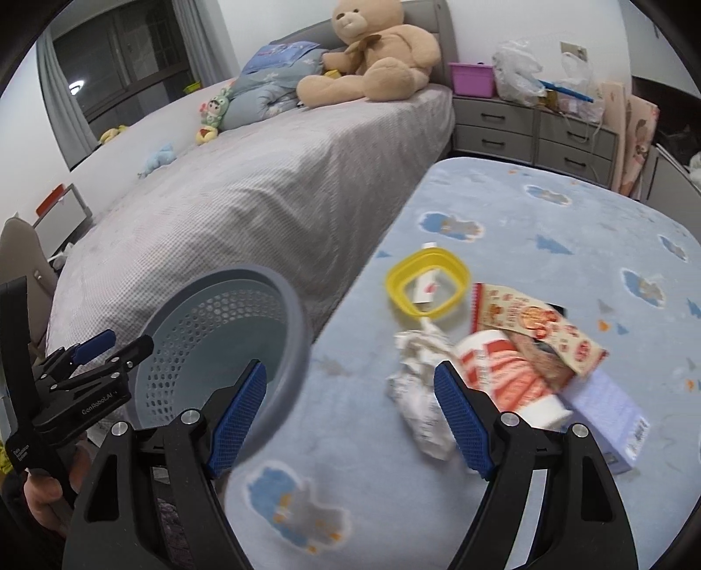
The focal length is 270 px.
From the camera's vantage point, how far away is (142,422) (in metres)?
0.217

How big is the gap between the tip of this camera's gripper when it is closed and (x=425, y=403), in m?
0.054

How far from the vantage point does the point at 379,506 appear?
0.144m

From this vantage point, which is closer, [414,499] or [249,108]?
[414,499]

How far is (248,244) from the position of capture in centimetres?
46.3

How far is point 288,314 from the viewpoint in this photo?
256mm

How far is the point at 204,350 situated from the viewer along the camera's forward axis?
385mm

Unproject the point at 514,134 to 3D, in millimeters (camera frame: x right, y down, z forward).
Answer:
(846, -826, 1027)

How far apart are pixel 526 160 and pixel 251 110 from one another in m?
1.521

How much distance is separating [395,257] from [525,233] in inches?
7.07

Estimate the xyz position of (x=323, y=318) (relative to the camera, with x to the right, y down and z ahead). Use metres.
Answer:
(-0.073, 0.066, 0.721)

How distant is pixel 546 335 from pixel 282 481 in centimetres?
21.5

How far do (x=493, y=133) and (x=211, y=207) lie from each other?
1.393 metres

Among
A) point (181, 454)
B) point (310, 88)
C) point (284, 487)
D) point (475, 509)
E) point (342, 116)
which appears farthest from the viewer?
point (310, 88)

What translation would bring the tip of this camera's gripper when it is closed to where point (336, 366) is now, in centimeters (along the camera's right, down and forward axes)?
(-1.4, 2.7, 10.1)

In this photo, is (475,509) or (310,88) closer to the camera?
(475,509)

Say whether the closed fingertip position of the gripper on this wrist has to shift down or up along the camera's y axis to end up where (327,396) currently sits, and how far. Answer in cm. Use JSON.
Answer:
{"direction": "down", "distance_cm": 4.8}

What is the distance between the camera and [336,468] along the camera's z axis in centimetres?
16.9

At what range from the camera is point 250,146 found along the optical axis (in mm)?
659

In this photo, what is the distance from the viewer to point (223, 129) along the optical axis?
134.9cm

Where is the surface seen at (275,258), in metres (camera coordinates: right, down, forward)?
(-0.153, -0.072, 0.525)

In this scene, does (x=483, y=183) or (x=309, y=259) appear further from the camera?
(x=309, y=259)

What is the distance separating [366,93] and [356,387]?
1071mm

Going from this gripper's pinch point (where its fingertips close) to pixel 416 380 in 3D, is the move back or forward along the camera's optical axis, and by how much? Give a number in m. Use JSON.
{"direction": "forward", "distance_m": 0.031}

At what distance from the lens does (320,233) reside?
609mm

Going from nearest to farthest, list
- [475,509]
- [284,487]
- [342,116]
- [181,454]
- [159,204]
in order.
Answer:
[181,454], [475,509], [284,487], [159,204], [342,116]

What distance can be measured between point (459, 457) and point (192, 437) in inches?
6.83
